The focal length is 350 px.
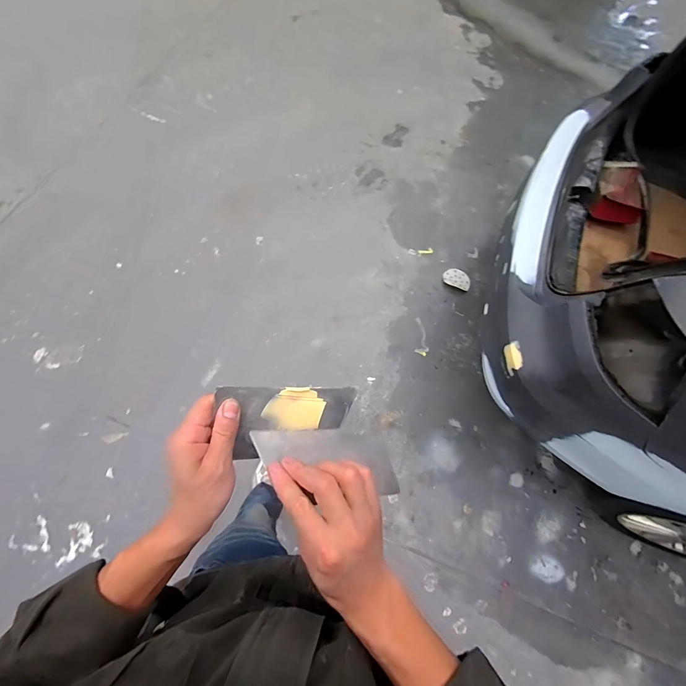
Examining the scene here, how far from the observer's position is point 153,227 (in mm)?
1874

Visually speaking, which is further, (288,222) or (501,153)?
(501,153)

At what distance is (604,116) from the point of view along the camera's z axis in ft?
4.20

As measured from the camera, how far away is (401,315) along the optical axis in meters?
1.70

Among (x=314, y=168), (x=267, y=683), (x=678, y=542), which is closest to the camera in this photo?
(x=267, y=683)

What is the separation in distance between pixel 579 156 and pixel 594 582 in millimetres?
1588

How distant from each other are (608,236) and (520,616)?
1.44 metres

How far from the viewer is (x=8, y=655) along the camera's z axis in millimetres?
273

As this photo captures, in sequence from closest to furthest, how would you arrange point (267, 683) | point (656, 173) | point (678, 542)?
point (267, 683), point (678, 542), point (656, 173)

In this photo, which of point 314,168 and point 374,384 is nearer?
point 374,384

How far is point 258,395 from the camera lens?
0.33 meters

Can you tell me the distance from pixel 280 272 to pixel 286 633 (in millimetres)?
1593

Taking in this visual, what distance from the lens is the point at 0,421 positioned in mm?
1363

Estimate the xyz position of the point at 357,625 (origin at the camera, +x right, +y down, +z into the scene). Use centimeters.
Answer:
(1.2, 23.8, 29.2)

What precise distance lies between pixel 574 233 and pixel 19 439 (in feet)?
7.03

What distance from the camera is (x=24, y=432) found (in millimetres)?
1366

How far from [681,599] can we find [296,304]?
76.54 inches

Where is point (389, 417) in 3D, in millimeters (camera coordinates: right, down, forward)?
(200, 324, 1508)

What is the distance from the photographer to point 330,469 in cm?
30.3

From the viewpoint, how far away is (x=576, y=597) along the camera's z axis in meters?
1.30

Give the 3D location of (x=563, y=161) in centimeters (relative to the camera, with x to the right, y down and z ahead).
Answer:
(78.8, -64.6, 123.8)

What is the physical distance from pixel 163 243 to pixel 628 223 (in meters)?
2.04

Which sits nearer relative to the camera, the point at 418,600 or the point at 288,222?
the point at 418,600
